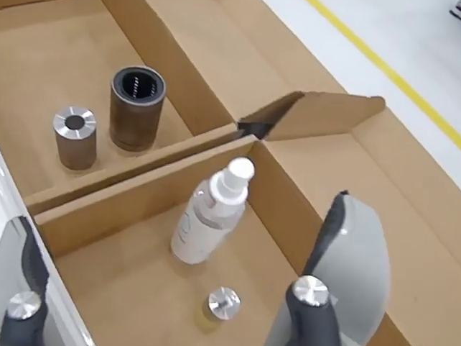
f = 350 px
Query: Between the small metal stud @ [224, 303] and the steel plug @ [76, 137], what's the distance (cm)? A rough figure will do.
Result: 19 cm or so.
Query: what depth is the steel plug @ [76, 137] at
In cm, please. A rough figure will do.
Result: 31 cm.
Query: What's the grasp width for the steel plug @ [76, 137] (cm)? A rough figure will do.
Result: Approximately 4 cm.
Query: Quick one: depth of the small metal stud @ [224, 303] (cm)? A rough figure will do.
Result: Maybe 27 cm.
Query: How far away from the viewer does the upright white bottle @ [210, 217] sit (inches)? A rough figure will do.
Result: 10 in, roughly.
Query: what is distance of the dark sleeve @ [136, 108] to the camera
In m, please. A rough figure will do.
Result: Around 0.32 m.
